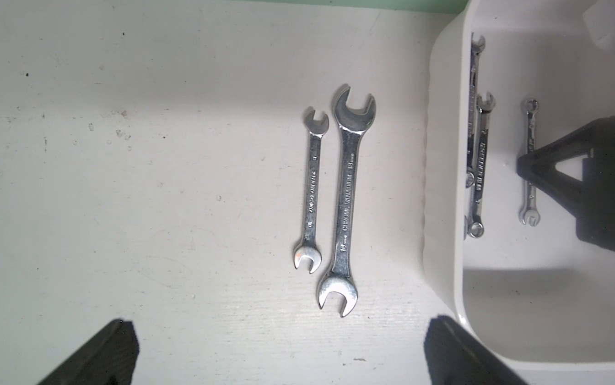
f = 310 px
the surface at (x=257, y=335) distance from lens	263 mm
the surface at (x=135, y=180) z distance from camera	236 mm
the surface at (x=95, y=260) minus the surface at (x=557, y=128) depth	-37 mm
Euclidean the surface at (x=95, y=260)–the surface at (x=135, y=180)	67 mm
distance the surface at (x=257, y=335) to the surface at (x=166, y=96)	197 mm
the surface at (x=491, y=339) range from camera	246 mm
